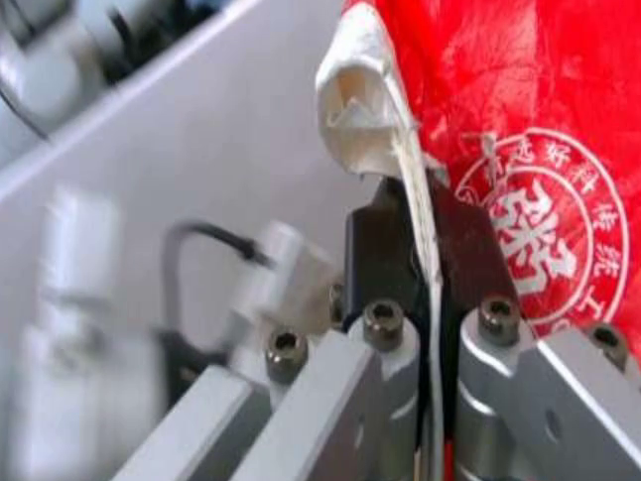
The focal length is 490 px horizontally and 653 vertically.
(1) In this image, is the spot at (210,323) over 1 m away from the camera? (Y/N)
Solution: N.
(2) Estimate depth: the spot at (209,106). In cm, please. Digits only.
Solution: 69.8
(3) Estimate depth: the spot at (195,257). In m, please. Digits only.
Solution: 0.776
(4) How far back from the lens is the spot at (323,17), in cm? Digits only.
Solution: 70.7
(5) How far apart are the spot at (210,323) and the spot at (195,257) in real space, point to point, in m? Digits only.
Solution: 0.099
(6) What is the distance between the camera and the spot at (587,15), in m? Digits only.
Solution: 0.133
